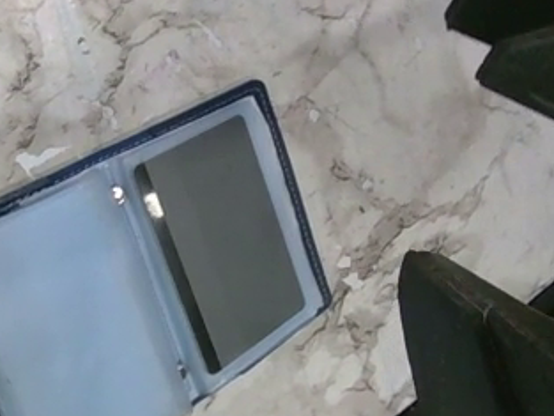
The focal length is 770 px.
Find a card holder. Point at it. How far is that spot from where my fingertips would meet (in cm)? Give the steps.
Where the fingertips would meet: pixel (180, 268), depth: about 14.9 cm
Card holder: pixel (146, 278), depth: about 26.6 cm
Ahead = object depth - fingertip depth = 26.6 - 14.9 = 11.7 cm
Right of the fingertips: about -1.8 cm
Down from the fingertips: about 1.8 cm
Total distance = sqrt(ahead^2 + right^2 + down^2) = sqrt(11.7^2 + (-1.8)^2 + 1.8^2) = 12.0 cm
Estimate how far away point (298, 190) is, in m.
0.32
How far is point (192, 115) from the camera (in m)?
0.29
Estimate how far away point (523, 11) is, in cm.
22.7
